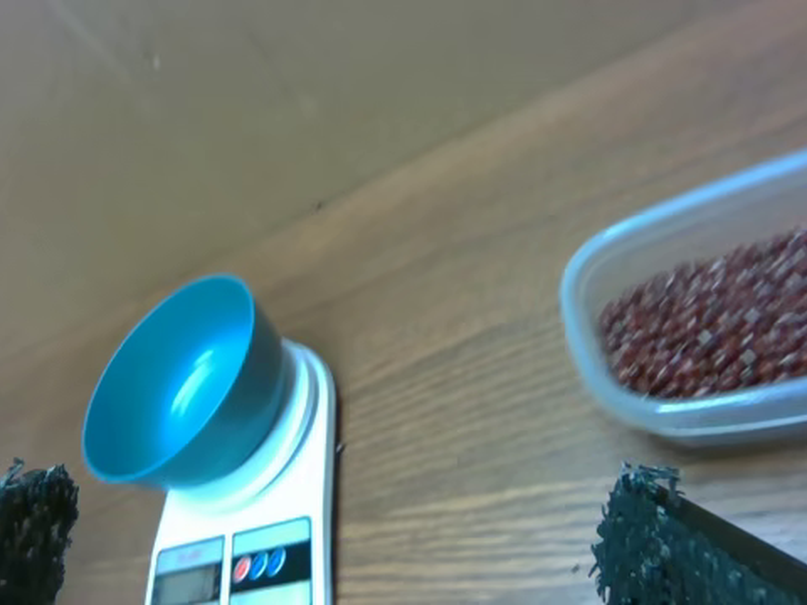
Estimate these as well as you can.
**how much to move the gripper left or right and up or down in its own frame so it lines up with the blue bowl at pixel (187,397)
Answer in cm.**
Shift 13.4 cm to the left and 19.3 cm down.

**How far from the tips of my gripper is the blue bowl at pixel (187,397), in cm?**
It measures 38.9 cm.

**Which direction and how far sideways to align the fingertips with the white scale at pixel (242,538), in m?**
About 0.070 m to the left.

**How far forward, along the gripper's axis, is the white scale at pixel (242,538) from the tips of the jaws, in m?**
The white scale at pixel (242,538): 0.195 m.

